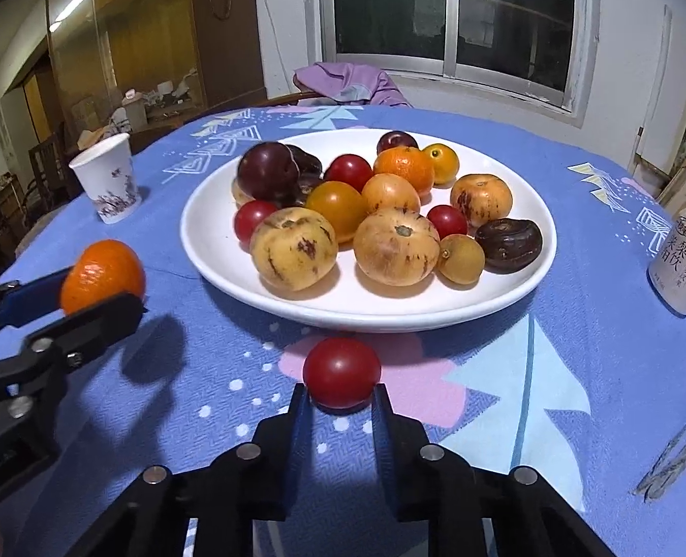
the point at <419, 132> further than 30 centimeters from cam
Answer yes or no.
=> yes
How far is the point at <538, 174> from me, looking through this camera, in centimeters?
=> It's 31.3 centimeters away.
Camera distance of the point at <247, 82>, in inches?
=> Approximately 44.2 inches.
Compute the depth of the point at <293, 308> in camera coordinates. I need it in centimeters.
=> That's 12.1 centimeters.
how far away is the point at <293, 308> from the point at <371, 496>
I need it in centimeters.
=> Estimated: 8.2 centimeters.
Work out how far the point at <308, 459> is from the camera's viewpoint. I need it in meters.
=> The depth is 0.113 meters.
